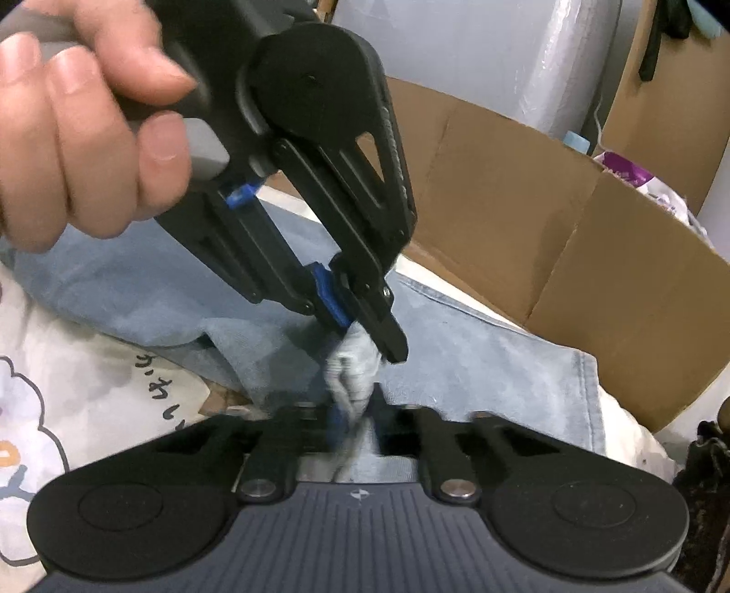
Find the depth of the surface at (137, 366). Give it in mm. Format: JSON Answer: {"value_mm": 205}
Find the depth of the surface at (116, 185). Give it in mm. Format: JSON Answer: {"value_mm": 67}
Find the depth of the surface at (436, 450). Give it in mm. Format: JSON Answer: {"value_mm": 71}
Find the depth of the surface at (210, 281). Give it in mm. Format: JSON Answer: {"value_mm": 285}
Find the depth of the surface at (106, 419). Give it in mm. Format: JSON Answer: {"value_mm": 169}
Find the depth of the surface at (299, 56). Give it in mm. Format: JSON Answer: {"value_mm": 78}
